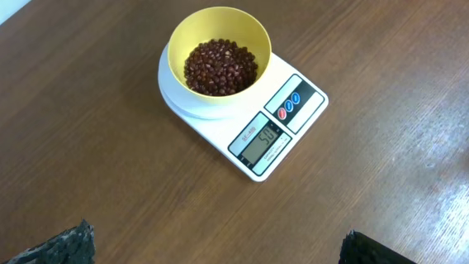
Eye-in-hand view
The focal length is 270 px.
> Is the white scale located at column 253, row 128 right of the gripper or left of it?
Right.
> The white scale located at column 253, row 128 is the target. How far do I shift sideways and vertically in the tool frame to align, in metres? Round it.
Right 0.04 m, then down 0.06 m.
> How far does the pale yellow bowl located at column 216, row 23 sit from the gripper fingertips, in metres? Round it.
~0.31 m.
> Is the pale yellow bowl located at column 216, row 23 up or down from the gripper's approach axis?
Up.
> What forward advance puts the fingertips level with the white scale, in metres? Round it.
~0.25 m.
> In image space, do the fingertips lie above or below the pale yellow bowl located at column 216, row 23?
Below.
